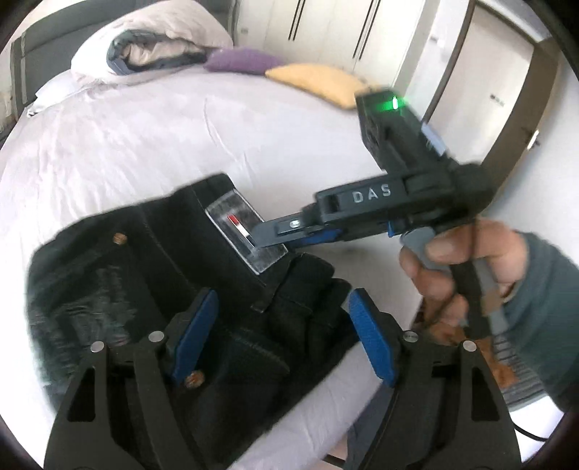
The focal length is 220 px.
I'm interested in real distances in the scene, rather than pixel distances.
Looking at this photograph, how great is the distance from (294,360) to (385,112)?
0.676ft

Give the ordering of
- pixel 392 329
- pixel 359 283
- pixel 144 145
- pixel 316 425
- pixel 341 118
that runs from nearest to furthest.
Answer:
1. pixel 392 329
2. pixel 316 425
3. pixel 359 283
4. pixel 144 145
5. pixel 341 118

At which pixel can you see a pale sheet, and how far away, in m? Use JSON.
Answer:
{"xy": [163, 137], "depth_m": 0.379}

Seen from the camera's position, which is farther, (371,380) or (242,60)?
(242,60)

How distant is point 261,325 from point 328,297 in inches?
2.59

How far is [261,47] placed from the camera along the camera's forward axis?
1989 millimetres

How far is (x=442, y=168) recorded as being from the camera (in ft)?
0.316

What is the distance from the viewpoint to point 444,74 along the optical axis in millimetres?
1449

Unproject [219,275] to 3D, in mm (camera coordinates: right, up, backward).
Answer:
(-59, -37, -201)

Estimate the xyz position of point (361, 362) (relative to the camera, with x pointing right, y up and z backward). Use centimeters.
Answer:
(8.2, -13.4, -20.0)

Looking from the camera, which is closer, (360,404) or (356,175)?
(360,404)

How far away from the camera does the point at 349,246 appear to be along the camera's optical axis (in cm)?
29.5

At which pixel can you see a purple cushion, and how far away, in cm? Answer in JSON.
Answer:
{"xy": [242, 61], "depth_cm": 72.7}

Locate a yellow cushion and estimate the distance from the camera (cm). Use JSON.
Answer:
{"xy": [318, 81], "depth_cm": 64.5}

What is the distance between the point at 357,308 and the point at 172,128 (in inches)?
19.18

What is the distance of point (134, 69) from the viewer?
21.20 inches

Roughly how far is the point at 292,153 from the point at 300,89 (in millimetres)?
543

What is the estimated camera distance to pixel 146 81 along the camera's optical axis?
0.606 meters

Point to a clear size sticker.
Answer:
(246, 231)

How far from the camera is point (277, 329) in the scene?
0.178 meters

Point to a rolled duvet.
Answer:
(151, 46)

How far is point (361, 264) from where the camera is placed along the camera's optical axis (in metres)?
0.282
